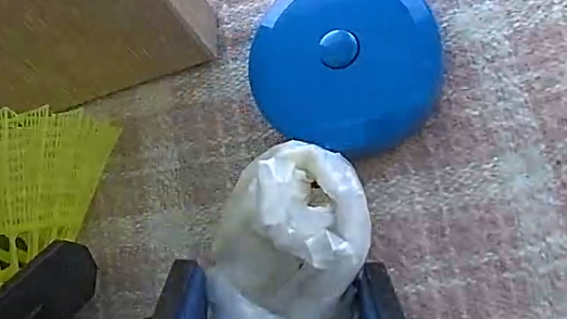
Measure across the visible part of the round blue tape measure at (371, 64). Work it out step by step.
Physical span ≈ 4.8 cm
Edge pixels: (257, 29), (441, 86)
Span in pixels = √((441 − 257)² + (86 − 29)²) = 193 px
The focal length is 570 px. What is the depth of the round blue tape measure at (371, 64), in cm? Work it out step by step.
Depth = focal length × physical span ÷ span in pixels = 570 × 4.8 ÷ 193 = 14.2 cm
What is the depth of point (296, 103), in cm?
13.8
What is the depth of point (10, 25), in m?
0.142
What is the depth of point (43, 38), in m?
0.147
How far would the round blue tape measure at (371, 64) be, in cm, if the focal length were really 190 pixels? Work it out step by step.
Depth = focal length × physical span ÷ span in pixels = 190 × 4.8 ÷ 193 = 4.7 cm
